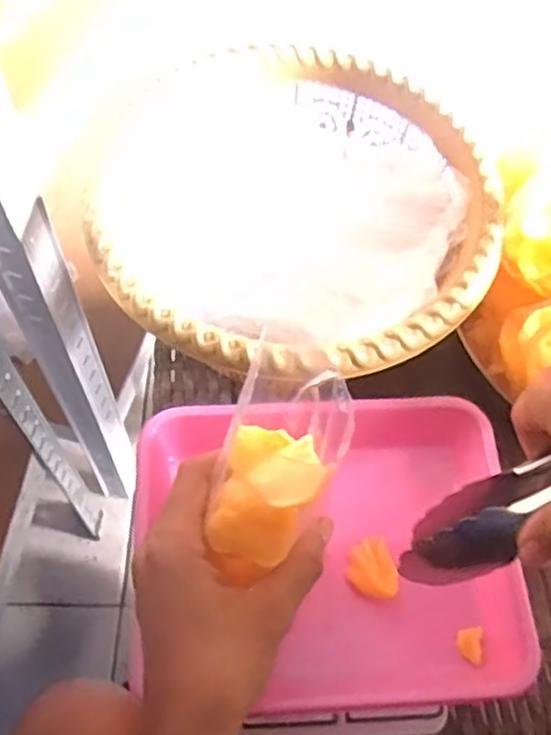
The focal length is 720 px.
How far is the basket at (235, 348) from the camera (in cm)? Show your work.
Edge pixels: (82, 216), (502, 216)
True size ≈ 29.7 cm
Size in pixels = 502 - 82 = 420 px
Depth = focal length · true size / size in pixels = 720 · 29.7 / 420 = 50.9 cm
